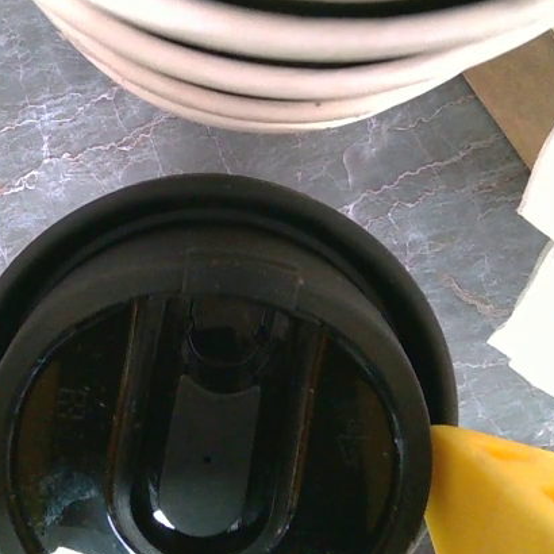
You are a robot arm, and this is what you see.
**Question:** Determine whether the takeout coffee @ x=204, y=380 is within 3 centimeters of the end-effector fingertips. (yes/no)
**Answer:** Yes

